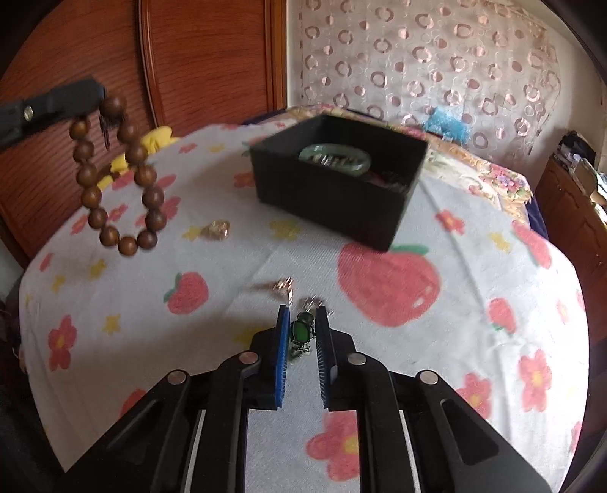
What is the distance between the camera and the open black square cardboard box at (334,189)?
Answer:
Roughly 16 centimetres
The point at (455,326) — depth?
Answer:
Roughly 13 centimetres
need distance the open black square cardboard box at (334,189) to the point at (200,335)
Answer:
Roughly 13 centimetres
